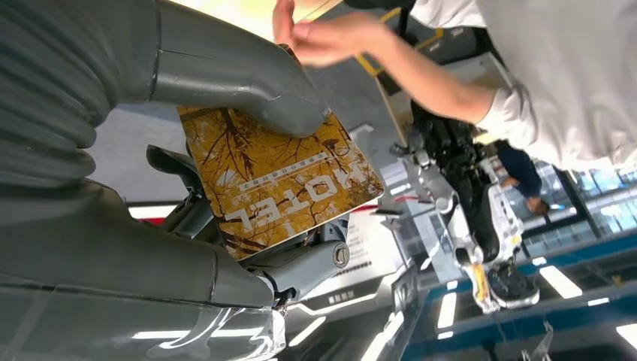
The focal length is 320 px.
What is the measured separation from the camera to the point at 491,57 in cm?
100.7

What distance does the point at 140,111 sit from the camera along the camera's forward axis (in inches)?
73.88

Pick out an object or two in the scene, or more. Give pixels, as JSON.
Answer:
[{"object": "brown hotel card", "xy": [278, 177]}]

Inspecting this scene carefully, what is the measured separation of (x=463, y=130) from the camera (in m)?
2.007
